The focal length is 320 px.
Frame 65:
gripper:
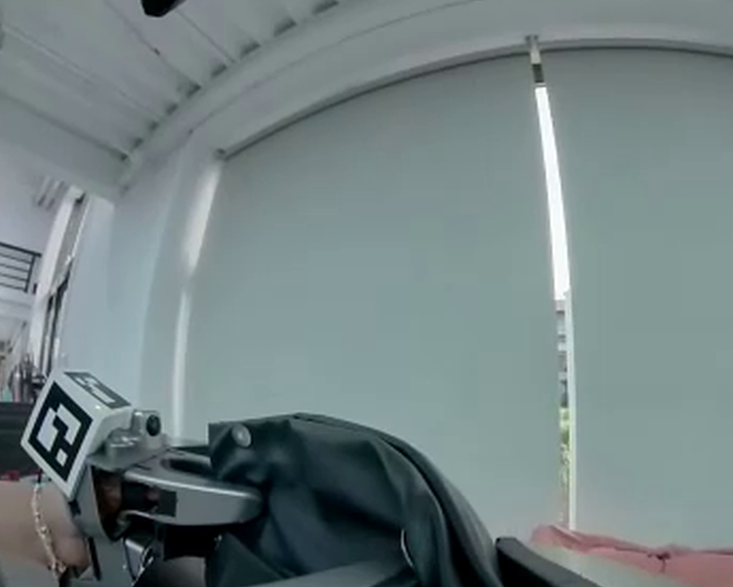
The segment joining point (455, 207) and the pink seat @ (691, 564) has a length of 1184 millimeters.
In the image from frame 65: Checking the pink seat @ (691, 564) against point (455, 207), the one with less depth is the pink seat @ (691, 564).
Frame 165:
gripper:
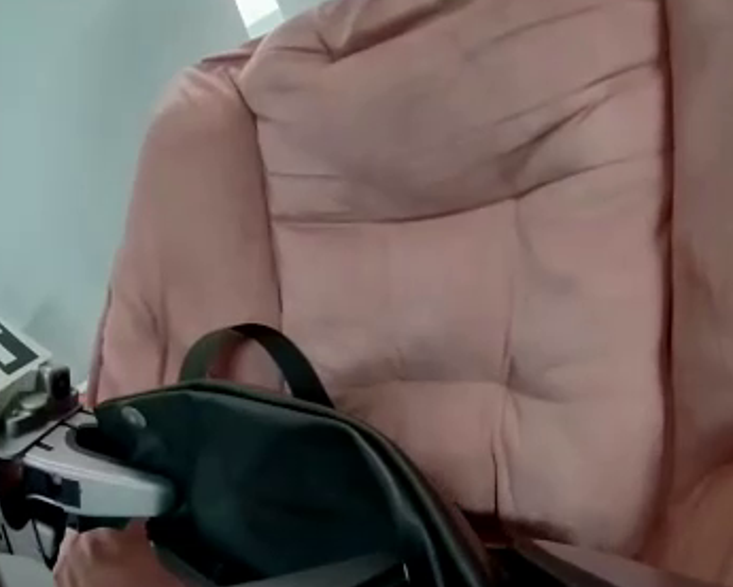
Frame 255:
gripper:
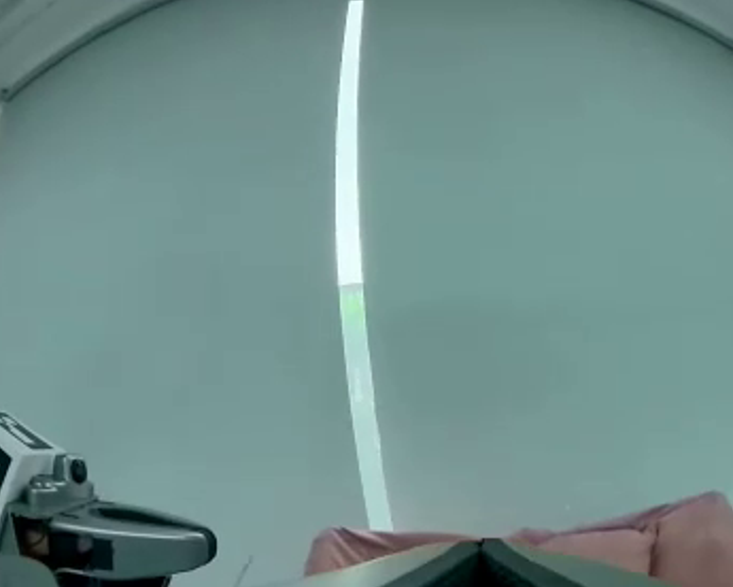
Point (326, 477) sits 549 millimeters from the camera.
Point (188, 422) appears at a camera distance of 613 millimeters.
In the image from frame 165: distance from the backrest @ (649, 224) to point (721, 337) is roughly 84 millimeters
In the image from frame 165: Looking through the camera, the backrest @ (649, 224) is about 145 millimeters away.
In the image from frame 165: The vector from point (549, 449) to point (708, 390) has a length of 112 millimeters.
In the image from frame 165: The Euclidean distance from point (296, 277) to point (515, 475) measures 258 millimeters.
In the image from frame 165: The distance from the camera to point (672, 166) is 137 millimeters.
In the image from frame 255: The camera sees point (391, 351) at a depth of 595 millimeters.
